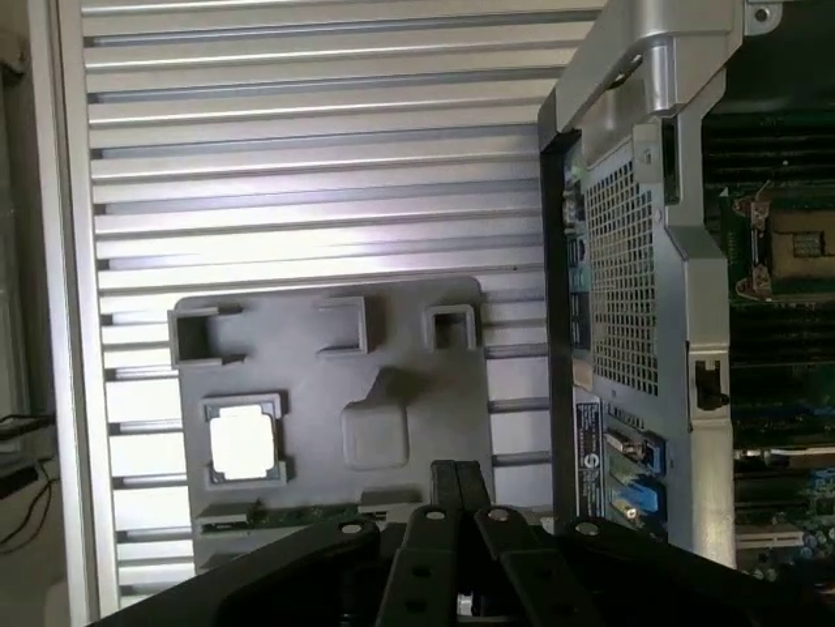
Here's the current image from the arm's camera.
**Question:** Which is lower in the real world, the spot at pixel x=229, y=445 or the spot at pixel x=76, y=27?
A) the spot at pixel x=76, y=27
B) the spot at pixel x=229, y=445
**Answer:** A

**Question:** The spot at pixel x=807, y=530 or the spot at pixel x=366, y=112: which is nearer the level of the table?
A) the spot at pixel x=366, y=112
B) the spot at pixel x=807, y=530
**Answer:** A

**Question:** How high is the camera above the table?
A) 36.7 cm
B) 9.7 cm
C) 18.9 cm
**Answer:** A

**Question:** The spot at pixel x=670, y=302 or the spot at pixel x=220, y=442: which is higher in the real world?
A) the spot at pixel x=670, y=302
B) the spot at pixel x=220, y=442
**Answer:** A

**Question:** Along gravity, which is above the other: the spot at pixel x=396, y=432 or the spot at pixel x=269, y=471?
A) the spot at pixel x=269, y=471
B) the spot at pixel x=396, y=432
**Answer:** B

